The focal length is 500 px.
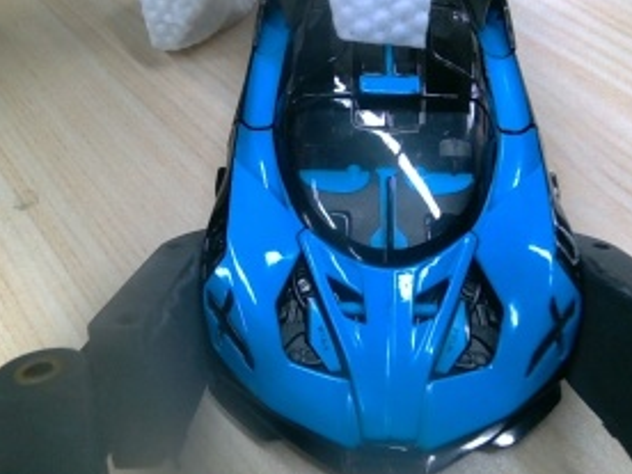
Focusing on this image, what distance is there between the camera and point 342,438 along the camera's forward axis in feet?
0.257

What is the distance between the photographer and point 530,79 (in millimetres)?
140

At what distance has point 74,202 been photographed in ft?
0.412

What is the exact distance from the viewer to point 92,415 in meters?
0.054

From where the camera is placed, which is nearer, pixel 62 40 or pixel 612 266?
pixel 612 266

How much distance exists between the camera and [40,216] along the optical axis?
0.406 feet

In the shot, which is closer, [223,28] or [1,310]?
[1,310]

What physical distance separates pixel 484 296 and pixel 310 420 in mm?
34

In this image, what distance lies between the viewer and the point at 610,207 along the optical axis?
117mm

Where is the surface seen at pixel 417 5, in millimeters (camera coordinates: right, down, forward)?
(17, -39, 83)

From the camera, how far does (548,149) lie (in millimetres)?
127

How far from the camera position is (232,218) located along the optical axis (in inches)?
3.16

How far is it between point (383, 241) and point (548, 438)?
0.173 feet

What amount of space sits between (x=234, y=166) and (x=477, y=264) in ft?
0.142

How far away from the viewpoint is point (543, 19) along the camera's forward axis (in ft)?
0.502

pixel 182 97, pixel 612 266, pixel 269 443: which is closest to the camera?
pixel 612 266

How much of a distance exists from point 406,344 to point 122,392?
43 millimetres

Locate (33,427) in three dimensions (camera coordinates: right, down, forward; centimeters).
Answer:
(-2.9, 1.9, 5.2)

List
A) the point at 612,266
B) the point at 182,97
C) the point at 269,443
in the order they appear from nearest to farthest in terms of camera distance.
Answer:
the point at 612,266, the point at 269,443, the point at 182,97

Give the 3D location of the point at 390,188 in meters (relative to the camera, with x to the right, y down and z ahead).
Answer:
(0.012, -0.008, 0.081)

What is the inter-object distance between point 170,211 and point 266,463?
62mm
